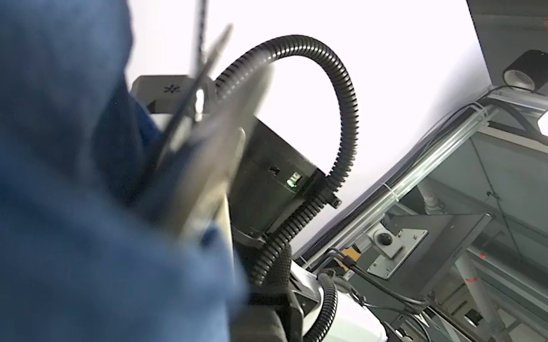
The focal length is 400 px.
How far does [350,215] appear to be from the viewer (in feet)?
2.835

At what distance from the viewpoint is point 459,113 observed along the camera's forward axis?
90.5cm

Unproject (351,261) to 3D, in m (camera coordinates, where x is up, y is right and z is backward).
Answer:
(-0.157, 0.131, -0.854)

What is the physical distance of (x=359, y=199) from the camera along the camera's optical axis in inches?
34.23

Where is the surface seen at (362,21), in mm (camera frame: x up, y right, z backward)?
(234, 136, -717)

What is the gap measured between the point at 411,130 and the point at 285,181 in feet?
2.213

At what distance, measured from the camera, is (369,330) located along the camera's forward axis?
1.343 feet

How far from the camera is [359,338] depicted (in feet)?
1.323

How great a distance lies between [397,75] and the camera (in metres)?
0.797

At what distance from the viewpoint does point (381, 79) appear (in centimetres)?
78.4

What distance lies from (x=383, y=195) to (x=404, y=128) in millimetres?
125

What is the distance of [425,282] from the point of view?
752mm

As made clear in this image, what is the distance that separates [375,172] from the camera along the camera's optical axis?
0.865 m

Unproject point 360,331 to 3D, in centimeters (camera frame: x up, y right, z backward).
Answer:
(-12.9, 6.7, -39.9)
